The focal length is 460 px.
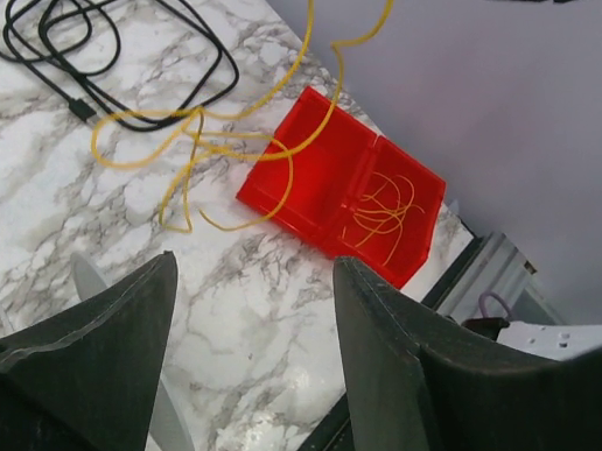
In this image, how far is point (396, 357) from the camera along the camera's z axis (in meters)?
0.082

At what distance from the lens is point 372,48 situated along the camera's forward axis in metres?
0.735

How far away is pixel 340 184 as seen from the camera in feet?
2.028

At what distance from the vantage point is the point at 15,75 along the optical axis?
0.526 m

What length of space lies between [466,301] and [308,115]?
0.356 meters

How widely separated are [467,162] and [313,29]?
346 millimetres

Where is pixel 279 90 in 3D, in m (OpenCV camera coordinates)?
(-0.034, -0.209, 0.700)

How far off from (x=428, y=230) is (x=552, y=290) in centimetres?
30.5

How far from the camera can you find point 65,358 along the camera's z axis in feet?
0.228

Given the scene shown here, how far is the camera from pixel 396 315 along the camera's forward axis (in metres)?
0.096

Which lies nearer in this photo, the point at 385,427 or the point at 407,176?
the point at 385,427

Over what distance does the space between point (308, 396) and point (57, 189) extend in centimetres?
36.9

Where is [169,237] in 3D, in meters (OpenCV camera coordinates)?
(-0.155, 0.014, 0.532)

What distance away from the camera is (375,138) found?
2.064 ft

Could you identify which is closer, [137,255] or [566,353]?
[566,353]

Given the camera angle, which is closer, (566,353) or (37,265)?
(566,353)

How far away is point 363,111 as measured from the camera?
0.810 meters
